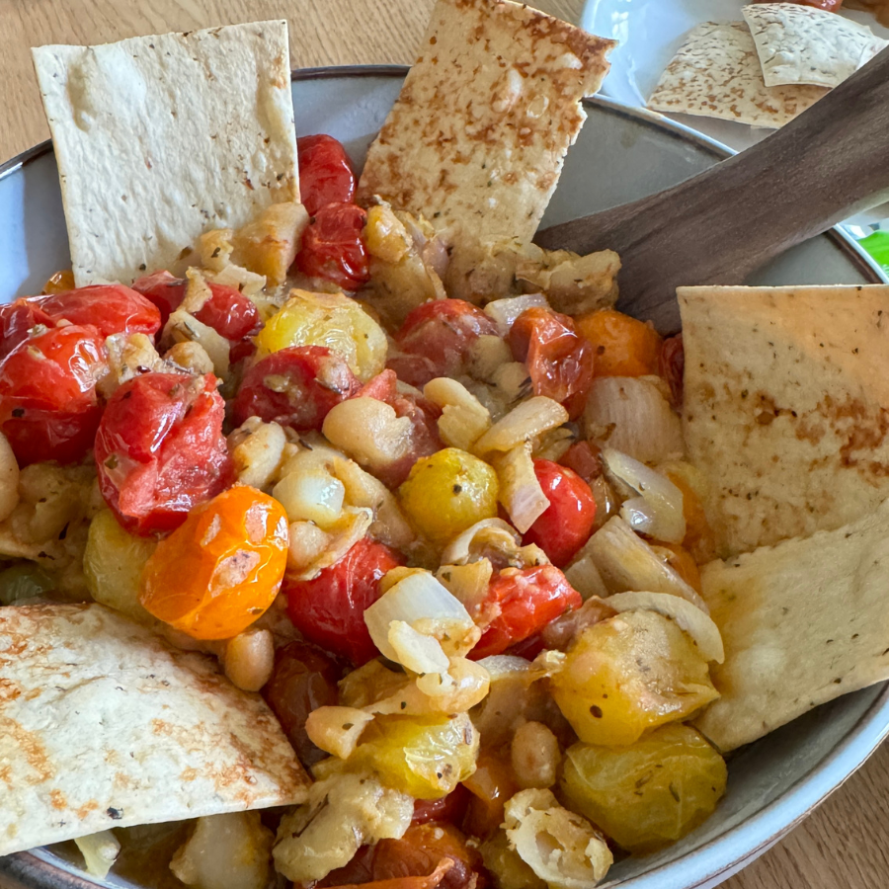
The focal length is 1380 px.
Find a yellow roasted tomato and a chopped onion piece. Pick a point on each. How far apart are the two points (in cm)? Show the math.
Yellow roasted tomato: at (630, 678), depth ≈ 25.8 cm
Chopped onion piece: at (678, 614), depth ≈ 27.0 cm
Difference across the image ≈ 1.5 cm
Depth difference = 27.0 - 25.8 = 1.2 cm
Straight-line distance = √(difference across the image² + depth difference²) = √(1.5² + 1.2²) = 1.9 cm
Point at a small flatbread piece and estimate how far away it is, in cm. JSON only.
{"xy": [167, 140], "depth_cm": 33.6}
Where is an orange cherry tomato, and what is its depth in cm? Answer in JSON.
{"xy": [218, 566], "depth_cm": 25.3}
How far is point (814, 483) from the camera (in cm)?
28.8
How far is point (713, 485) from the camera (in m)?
0.307
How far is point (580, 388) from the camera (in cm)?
31.9
